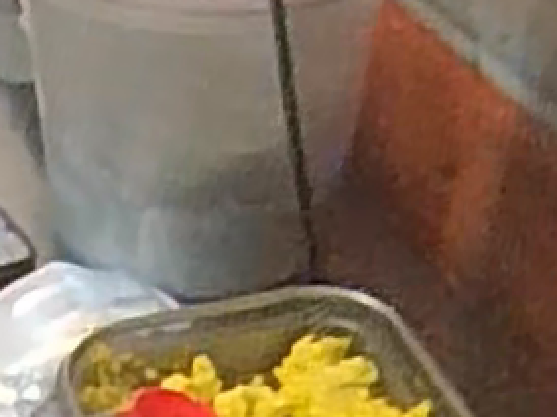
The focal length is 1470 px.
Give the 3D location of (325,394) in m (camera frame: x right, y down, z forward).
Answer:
(0.027, 0.107, 0.851)

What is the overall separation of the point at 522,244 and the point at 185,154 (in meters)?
0.215

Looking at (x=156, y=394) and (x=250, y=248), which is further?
(x=250, y=248)

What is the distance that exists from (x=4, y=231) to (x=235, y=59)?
211 millimetres

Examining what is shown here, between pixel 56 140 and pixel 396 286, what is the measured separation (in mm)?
234

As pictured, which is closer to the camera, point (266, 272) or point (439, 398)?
point (439, 398)

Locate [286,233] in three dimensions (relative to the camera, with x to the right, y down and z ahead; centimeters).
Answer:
(0.5, 1.5, 91.8)

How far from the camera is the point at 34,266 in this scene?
95.3 cm

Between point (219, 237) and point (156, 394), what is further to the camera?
point (219, 237)

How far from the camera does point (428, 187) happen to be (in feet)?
2.994

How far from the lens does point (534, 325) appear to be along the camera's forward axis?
0.946m

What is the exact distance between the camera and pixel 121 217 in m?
0.931

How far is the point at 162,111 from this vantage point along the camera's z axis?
895 millimetres

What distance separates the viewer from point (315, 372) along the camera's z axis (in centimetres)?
85.6

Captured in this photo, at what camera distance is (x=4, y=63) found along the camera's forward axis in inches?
46.70

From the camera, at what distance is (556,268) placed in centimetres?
93.2

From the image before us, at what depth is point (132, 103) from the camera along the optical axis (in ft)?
2.940

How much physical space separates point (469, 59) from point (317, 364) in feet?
0.662

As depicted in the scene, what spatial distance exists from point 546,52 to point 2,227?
0.362m

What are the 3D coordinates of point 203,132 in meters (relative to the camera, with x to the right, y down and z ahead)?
(-0.045, -0.046, 0.892)

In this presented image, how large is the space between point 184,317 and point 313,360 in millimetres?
79
